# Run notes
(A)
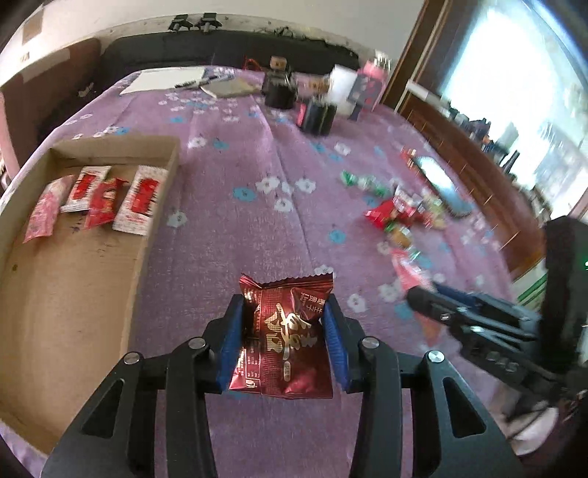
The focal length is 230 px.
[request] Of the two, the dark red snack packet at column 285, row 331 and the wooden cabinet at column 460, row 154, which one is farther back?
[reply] the wooden cabinet
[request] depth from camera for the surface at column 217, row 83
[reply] 408 millimetres
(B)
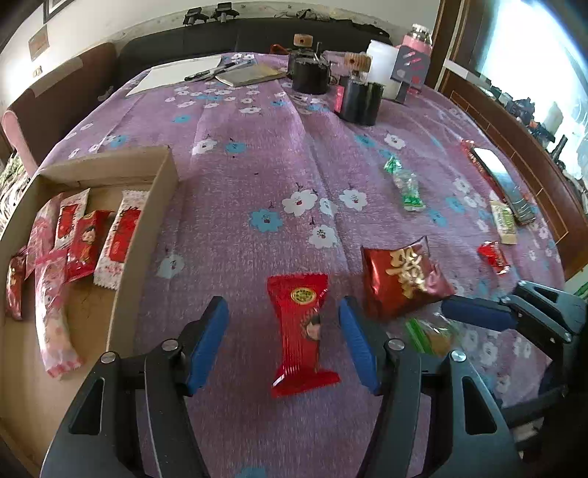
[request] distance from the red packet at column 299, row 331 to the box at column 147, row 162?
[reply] 168 millimetres
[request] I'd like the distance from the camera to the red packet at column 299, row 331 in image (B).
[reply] 106 millimetres
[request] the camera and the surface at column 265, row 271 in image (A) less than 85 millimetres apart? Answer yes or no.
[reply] no
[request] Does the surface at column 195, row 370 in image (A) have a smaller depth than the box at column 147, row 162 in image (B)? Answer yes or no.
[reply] yes
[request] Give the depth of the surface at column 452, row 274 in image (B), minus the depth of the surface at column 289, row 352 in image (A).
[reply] 47 millimetres
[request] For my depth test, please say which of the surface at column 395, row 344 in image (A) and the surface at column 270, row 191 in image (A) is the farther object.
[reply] the surface at column 270, row 191 in image (A)
